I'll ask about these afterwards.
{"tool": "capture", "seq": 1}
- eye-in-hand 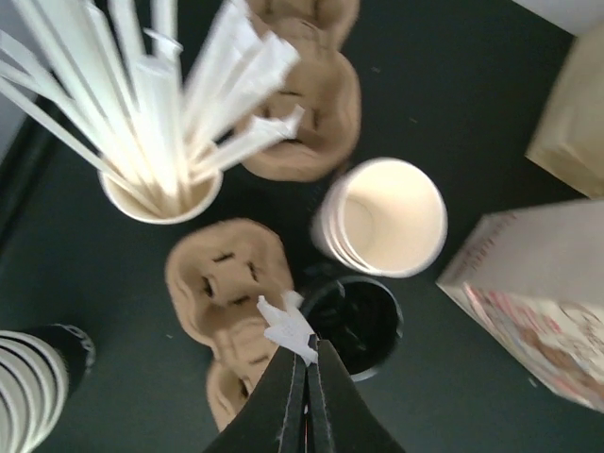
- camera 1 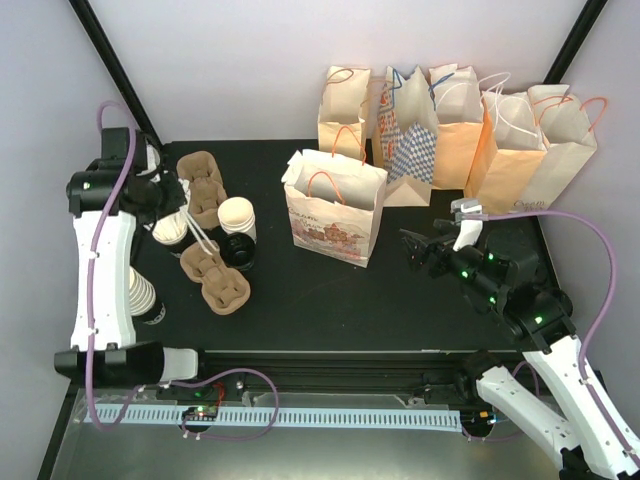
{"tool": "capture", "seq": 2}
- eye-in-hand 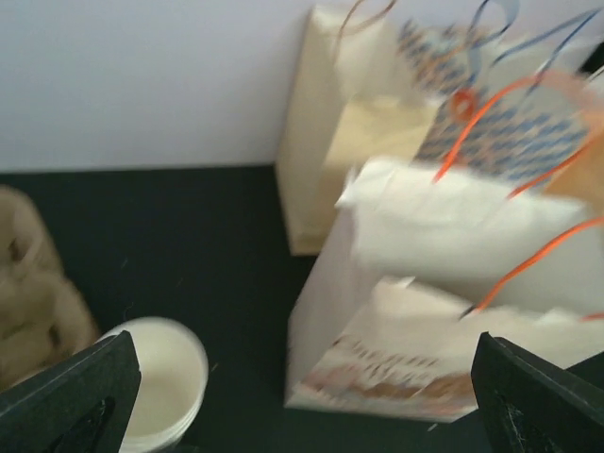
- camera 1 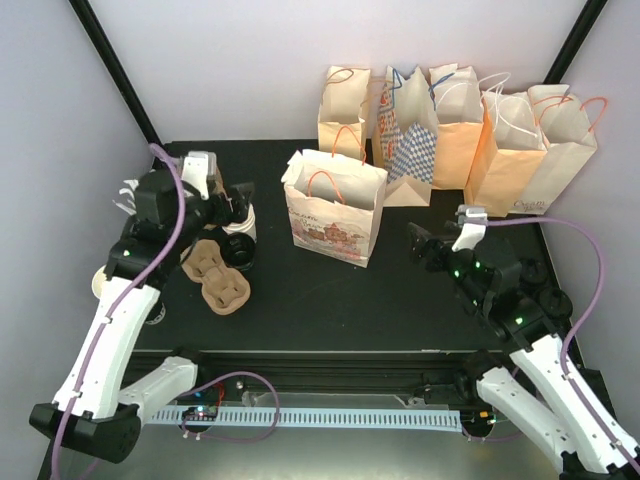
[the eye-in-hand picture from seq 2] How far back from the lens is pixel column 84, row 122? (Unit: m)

0.514

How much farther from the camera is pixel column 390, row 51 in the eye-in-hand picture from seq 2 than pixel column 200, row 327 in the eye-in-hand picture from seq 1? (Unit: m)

0.159

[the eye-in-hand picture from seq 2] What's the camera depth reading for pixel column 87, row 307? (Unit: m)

0.428

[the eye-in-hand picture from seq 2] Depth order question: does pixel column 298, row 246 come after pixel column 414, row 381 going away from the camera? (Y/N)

Y

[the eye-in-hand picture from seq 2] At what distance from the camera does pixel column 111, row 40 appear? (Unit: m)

0.447

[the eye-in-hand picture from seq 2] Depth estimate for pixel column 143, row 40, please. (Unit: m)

0.457

